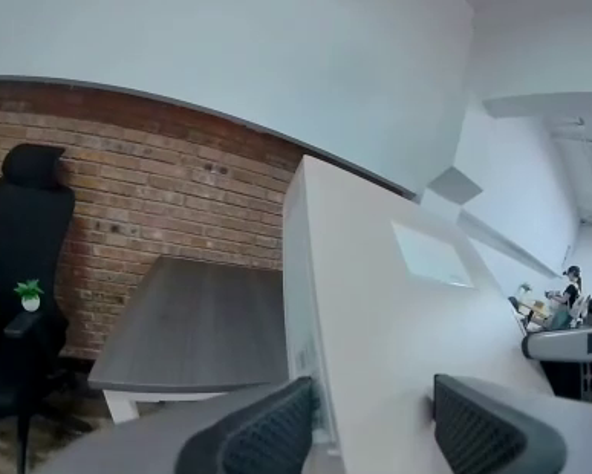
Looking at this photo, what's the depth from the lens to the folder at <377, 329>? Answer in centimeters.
I'd say 9.4 centimeters.
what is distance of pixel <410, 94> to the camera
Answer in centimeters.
I'd estimate 113.6 centimeters.
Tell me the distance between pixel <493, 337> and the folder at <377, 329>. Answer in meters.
~0.090 meters
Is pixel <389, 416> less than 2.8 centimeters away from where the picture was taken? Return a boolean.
false
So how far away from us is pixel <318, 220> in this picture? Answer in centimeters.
12.9 centimeters, roughly.
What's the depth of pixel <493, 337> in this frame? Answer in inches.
About 4.0 inches.
